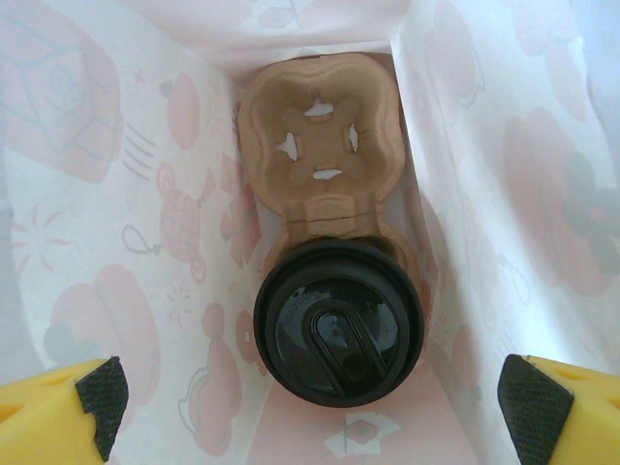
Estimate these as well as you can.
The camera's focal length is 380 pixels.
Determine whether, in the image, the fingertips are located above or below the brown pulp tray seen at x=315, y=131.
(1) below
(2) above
(1)
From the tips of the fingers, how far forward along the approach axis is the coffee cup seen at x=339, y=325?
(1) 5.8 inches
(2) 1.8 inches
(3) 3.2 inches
(3)
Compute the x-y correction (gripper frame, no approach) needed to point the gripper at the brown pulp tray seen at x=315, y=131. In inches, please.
right: 0.2 inches; up: 0.6 inches
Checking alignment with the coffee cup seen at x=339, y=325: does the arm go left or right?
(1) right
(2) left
(1)
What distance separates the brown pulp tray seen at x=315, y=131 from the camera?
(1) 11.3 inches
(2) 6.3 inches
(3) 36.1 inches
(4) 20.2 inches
(1)
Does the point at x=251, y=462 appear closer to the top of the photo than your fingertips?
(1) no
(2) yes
(1)
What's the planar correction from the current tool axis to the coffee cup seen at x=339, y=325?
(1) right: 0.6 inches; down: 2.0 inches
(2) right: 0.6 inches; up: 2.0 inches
(1)
